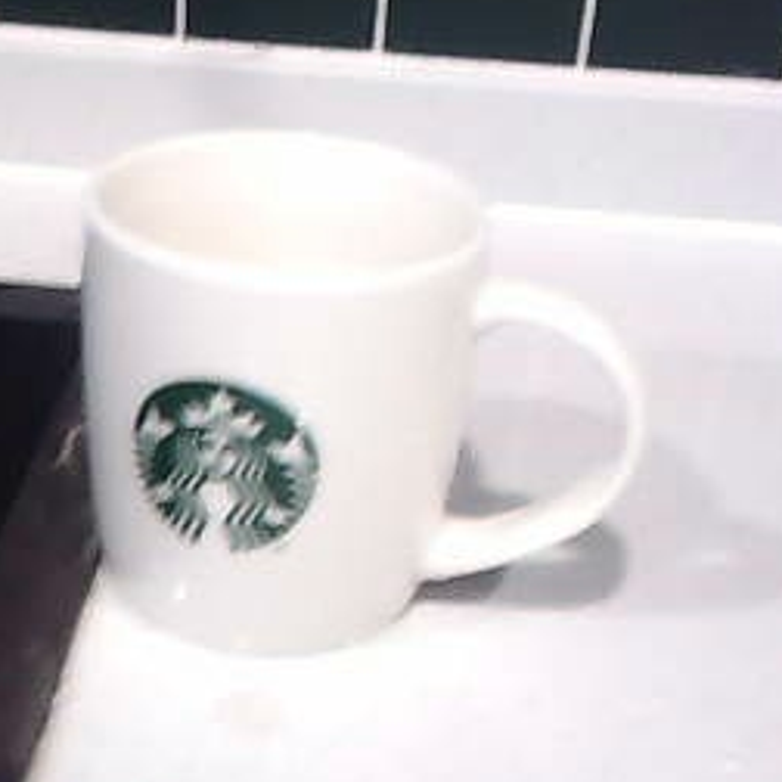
Width-wise, the mug comes in at 11.6 centimetres.
